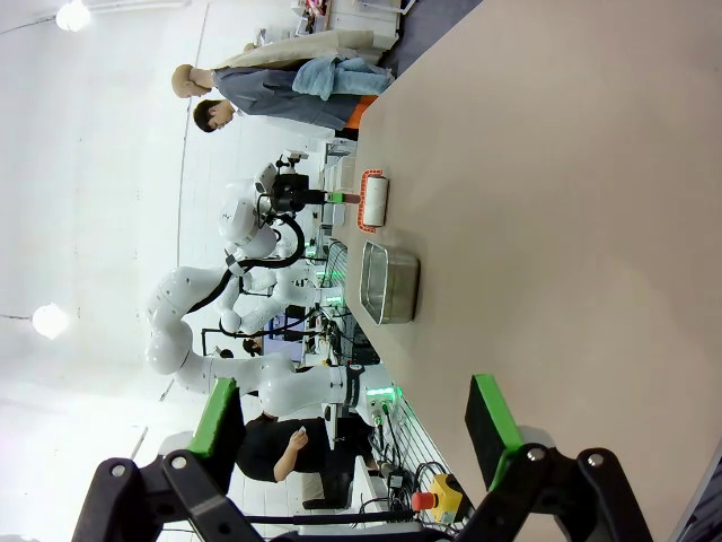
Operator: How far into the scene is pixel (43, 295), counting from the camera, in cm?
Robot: Somewhere near 406.0 cm.
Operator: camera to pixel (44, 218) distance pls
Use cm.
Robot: Roughly 394.2 cm.
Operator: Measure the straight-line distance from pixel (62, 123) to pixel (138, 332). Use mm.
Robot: Estimated: 2843 mm.
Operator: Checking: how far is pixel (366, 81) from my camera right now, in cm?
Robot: It's 166.5 cm away.
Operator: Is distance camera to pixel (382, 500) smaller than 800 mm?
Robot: No.
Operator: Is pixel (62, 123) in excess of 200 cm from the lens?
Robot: Yes.
